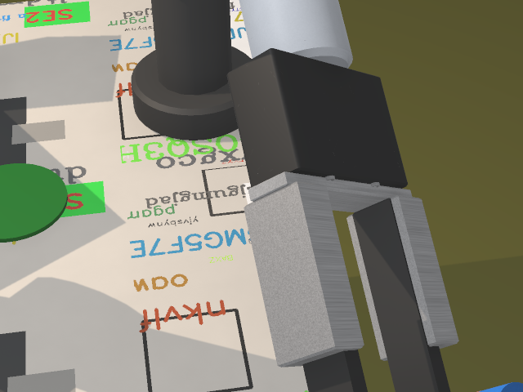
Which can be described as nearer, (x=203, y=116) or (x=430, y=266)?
(x=430, y=266)

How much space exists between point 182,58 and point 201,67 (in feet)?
0.061

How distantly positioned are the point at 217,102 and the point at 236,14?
20.2 centimetres

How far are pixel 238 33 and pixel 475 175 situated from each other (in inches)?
35.11

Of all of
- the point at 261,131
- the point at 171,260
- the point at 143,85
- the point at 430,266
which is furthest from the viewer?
the point at 143,85

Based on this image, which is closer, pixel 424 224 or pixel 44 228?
pixel 424 224

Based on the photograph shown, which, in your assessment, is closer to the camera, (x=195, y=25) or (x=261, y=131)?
(x=261, y=131)

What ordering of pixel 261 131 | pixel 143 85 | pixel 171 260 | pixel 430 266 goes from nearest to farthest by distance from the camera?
pixel 261 131 → pixel 430 266 → pixel 171 260 → pixel 143 85

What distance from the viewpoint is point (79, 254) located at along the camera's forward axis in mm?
857

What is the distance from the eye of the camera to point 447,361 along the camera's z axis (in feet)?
5.164

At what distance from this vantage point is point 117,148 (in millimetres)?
956

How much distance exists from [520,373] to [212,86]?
0.811 metres

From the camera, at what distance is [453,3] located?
7.549 ft

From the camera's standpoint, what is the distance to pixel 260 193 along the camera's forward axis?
18.37 inches

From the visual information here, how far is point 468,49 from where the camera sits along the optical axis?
217.2cm

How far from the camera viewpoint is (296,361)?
17.62 inches

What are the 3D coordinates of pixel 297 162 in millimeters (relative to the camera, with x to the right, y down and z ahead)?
(15, -14, 462)

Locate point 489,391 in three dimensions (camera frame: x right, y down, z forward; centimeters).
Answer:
(9.0, 7.7, 42.8)

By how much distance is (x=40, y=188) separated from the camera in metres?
0.911

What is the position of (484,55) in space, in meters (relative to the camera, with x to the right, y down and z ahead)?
(0.443, -0.280, 2.156)

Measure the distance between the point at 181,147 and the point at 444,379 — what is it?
505 mm

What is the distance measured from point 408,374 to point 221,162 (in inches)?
18.48

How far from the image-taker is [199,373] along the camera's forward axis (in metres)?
0.766
